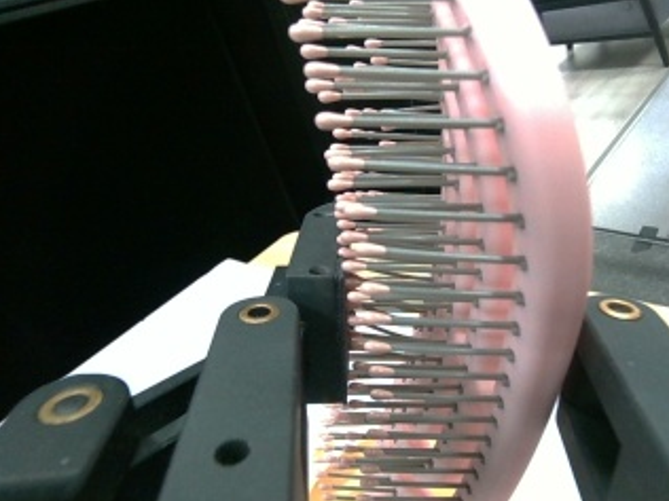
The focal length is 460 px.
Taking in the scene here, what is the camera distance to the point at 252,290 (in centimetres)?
51.9

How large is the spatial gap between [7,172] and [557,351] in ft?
3.802

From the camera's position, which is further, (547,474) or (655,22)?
(655,22)

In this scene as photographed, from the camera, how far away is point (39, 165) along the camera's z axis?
1.014 meters

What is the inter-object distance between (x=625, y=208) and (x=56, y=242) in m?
1.724

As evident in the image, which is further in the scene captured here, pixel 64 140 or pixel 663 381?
pixel 64 140

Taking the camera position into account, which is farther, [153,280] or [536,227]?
[153,280]

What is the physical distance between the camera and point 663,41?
258.5 centimetres

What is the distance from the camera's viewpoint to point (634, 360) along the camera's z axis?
0.060m

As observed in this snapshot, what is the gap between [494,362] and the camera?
7.5cm

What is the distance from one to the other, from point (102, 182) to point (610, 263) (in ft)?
4.700

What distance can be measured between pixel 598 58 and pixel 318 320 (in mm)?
3679

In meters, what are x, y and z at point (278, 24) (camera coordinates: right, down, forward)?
(-0.138, -0.571, 1.176)

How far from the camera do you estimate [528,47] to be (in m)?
0.060

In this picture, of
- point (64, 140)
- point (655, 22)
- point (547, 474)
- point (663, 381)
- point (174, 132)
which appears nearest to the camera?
point (663, 381)

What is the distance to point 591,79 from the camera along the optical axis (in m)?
2.700

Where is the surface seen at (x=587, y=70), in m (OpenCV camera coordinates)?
(1.650, -1.176, 2.845)

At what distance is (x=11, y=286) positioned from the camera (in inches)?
40.93

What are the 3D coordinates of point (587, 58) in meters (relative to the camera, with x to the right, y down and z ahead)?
(1.776, -1.355, 3.062)

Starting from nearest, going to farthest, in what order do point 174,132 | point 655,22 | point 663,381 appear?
point 663,381, point 174,132, point 655,22

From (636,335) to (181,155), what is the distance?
48.34 inches

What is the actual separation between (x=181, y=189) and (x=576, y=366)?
122.4 centimetres

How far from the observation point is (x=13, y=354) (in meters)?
1.067
